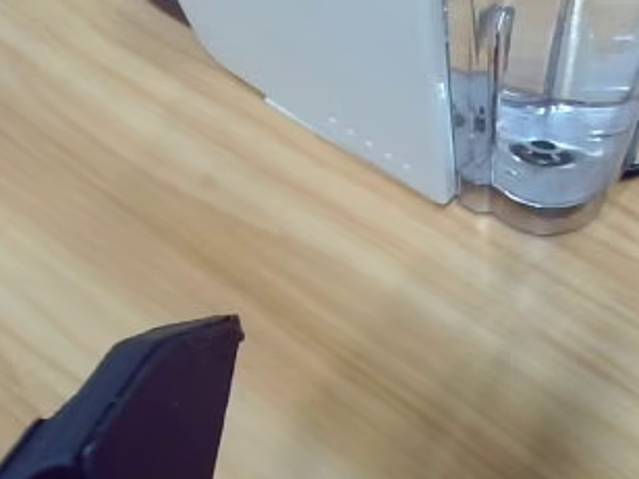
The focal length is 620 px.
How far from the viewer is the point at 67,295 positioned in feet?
1.114

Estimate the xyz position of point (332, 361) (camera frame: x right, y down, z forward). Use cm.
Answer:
(0.5, 5.6, 28.8)

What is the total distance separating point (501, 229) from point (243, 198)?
0.135m

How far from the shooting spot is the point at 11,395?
317 millimetres

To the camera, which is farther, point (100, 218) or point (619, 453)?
point (100, 218)

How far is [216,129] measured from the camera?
0.375 meters

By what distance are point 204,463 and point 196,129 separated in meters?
0.294

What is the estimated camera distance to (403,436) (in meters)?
0.262

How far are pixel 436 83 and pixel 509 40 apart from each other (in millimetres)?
41

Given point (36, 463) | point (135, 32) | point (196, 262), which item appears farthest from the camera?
point (135, 32)

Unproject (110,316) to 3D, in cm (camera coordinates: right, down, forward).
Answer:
(-9.9, 3.9, 32.7)

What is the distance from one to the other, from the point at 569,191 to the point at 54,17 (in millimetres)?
340

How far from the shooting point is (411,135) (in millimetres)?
286

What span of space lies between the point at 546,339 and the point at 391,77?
0.131 m

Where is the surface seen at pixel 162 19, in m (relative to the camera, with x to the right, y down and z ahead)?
(-0.089, -0.129, 0.429)

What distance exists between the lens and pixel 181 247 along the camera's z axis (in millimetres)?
340

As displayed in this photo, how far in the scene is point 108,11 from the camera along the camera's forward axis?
442 mm

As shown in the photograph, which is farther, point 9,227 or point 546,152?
point 9,227

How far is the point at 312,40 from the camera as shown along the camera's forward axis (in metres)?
0.289

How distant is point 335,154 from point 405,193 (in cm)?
4.7

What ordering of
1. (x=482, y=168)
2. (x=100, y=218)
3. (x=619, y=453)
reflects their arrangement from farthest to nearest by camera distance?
1. (x=100, y=218)
2. (x=482, y=168)
3. (x=619, y=453)

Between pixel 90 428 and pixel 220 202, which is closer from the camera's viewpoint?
pixel 90 428

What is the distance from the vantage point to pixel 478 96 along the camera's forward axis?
0.243m
